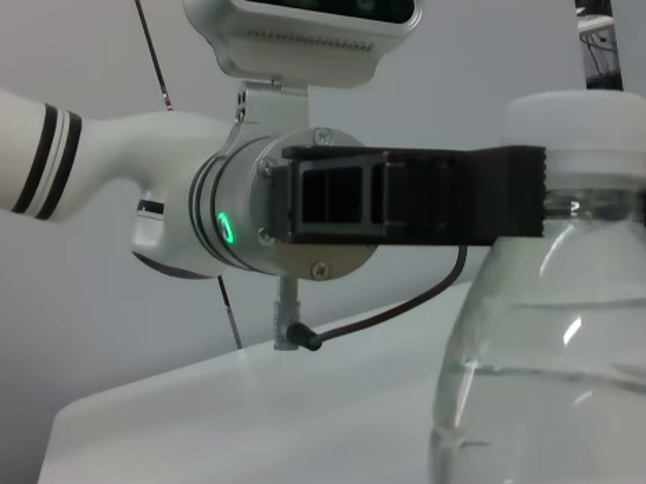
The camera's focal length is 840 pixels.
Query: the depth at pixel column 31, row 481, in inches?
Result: Approximately 31.1 in.
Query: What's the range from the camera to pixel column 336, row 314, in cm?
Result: Approximately 82.3 cm.
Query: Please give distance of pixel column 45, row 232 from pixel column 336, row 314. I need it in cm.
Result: Roughly 27.7 cm.
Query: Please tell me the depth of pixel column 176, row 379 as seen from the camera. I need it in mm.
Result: I'd estimate 765 mm.
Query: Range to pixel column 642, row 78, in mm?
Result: Around 779 mm.
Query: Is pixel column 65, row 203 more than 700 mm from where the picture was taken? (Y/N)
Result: N
